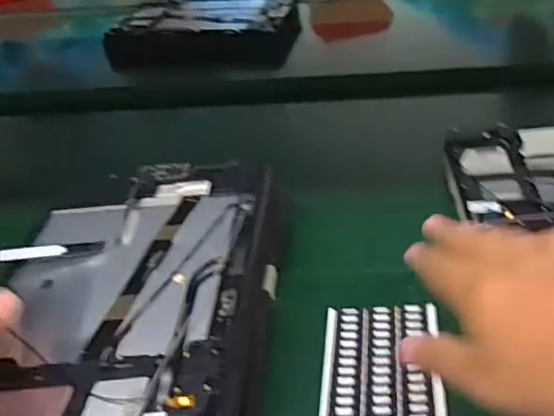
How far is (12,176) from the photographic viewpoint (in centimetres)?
80.2

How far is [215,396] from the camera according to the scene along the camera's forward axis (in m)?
0.28

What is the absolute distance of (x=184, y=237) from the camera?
1.262 feet

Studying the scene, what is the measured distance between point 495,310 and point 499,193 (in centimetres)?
24.7

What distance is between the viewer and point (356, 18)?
956 millimetres

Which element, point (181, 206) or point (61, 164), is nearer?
point (181, 206)

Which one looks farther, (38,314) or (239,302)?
(38,314)

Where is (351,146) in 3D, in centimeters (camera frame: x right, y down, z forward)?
(12.9, -10.3, 94.2)

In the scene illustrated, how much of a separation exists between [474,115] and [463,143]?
0.51 metres

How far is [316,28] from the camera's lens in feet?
3.12

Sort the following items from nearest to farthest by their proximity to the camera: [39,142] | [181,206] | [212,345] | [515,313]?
[515,313]
[212,345]
[181,206]
[39,142]

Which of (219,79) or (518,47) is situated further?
(518,47)

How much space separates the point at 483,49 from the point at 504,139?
2.912 feet

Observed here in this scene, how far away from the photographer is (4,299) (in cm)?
30.5

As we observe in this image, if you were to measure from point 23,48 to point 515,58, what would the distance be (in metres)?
1.14

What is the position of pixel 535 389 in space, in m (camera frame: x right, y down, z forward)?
(0.086, 0.061, 0.174)

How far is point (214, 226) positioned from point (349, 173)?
0.59 m

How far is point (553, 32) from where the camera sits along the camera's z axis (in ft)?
3.91

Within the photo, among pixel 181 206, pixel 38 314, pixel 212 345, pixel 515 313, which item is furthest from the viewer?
pixel 181 206

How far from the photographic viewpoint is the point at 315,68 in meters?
0.99

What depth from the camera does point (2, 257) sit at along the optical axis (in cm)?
38.5

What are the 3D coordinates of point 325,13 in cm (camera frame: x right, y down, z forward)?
(8.5, -31.9, 93.6)

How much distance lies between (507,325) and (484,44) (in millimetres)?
1204
